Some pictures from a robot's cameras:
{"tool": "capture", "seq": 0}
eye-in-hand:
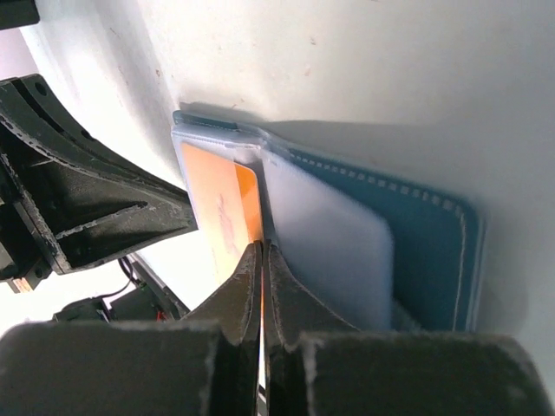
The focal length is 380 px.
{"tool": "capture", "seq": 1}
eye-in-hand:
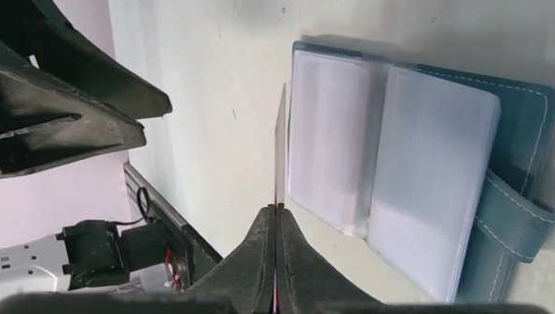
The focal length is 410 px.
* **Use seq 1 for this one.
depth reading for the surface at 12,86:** 21 cm
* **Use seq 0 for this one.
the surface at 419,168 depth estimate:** 9 cm
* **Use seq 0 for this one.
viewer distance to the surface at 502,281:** 8 cm
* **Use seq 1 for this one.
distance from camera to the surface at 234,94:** 35 cm
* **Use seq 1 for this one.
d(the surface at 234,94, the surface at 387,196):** 20 cm
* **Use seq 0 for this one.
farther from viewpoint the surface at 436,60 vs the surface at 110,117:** the surface at 110,117
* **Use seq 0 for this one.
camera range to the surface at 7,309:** 72 cm
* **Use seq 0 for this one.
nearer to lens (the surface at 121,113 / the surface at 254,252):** the surface at 254,252
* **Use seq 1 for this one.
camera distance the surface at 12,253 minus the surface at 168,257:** -11 cm
